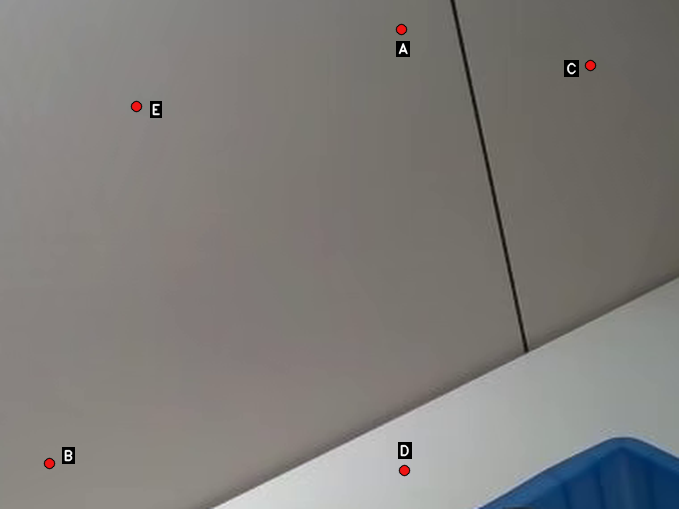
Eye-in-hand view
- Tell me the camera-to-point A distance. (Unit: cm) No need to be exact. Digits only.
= 58
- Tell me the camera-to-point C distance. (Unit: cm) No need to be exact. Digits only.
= 66
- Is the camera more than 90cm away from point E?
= No
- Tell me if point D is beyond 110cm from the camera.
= No
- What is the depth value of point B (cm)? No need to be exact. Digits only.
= 50
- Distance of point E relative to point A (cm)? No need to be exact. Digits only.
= 22
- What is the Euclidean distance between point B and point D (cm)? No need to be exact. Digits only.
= 26
